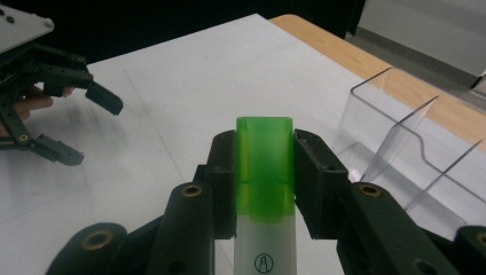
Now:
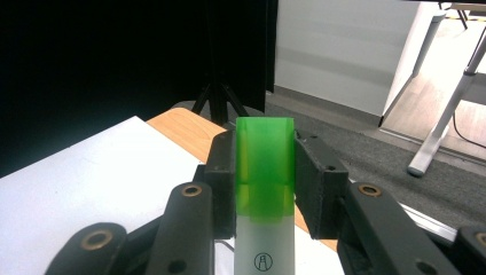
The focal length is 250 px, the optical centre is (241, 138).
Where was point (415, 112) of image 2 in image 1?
out of view
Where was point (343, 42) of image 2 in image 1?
out of view
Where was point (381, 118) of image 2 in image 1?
[477, 79]
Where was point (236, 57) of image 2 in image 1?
out of view
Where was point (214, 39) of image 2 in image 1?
out of view
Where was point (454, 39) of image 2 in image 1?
out of view
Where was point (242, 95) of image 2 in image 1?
hidden
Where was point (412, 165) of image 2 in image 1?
out of view
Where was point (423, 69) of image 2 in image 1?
out of view
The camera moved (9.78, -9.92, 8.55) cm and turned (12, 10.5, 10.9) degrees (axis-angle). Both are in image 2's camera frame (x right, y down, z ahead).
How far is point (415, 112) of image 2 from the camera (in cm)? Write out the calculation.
Same point in image 1: out of view, so can't triangulate
Depth by eye ≈ 162.6 cm
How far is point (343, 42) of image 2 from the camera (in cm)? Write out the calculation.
Same point in image 1: out of view, so can't triangulate
Depth by eye ≈ 144.1 cm
